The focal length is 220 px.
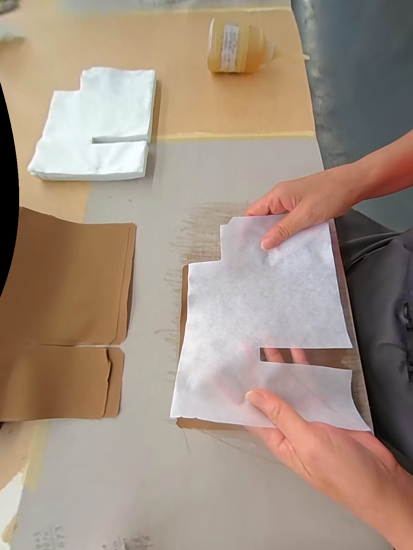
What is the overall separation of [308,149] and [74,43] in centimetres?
57.0

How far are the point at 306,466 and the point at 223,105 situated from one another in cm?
48.9

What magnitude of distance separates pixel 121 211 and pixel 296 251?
9.81 inches

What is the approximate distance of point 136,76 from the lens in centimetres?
39.6

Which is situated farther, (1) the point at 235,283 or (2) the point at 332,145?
(2) the point at 332,145

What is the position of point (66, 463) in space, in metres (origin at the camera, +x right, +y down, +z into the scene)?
(-0.147, 0.198, 0.233)

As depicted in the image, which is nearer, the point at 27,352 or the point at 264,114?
the point at 27,352

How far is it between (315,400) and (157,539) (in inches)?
7.90

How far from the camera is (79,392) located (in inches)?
9.90

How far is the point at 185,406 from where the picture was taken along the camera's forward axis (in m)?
0.197

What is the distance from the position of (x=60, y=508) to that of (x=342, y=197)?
424 mm

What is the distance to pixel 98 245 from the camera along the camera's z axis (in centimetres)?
31.3

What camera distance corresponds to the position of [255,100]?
1.252 ft

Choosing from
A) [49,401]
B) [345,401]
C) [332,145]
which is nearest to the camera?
[345,401]

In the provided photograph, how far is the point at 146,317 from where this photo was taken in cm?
28.1

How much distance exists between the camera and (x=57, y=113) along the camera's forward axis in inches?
14.61

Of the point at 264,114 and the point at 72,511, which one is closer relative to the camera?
the point at 72,511

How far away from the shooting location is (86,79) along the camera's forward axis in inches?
15.14

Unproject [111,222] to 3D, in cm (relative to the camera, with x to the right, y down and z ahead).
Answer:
(-13.7, -7.6, 32.3)

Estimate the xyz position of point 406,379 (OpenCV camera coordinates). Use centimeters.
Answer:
(21.1, 11.0, 23.5)

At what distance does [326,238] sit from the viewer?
246 millimetres

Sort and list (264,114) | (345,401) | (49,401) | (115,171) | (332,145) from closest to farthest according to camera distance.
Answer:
1. (345,401)
2. (49,401)
3. (115,171)
4. (264,114)
5. (332,145)

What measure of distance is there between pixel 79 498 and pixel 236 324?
23.4 centimetres
